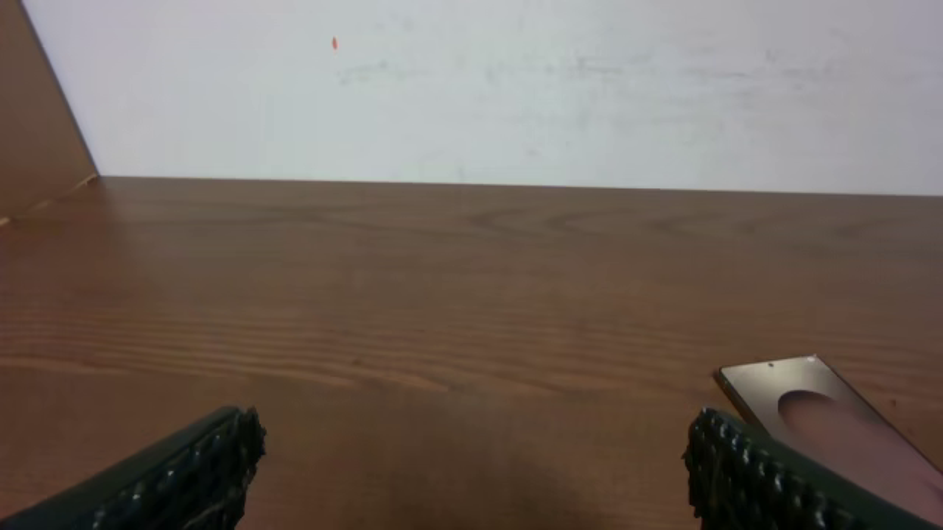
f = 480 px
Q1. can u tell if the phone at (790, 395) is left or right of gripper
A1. Right.

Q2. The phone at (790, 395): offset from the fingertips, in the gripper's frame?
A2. 20.1 cm to the right; 13.5 cm down; 16.4 cm forward.

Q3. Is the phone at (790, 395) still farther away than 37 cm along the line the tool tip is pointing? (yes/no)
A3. No.

